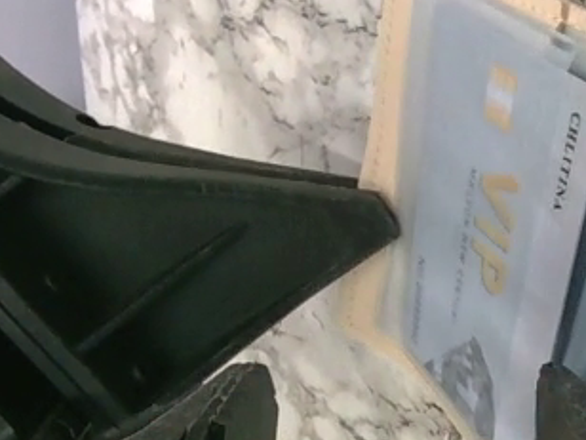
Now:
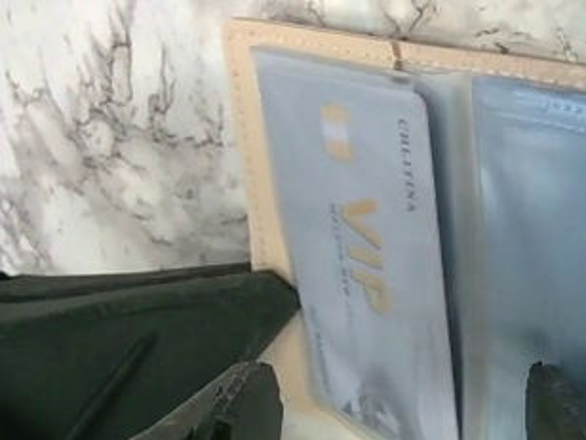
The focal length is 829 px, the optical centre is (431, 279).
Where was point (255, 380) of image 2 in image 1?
on the gripper
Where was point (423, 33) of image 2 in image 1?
out of view
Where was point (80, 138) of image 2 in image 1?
out of view
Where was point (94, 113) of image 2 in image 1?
out of view
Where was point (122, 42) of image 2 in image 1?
out of view
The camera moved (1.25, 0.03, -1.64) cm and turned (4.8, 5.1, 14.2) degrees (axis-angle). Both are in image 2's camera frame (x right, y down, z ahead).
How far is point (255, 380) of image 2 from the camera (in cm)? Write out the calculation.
In image 1: it moves with the camera, so can't triangulate
Estimated depth ≈ 13.4 cm
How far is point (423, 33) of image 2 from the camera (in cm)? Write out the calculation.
In image 1: out of view, so can't triangulate
Estimated depth ≈ 15.1 cm
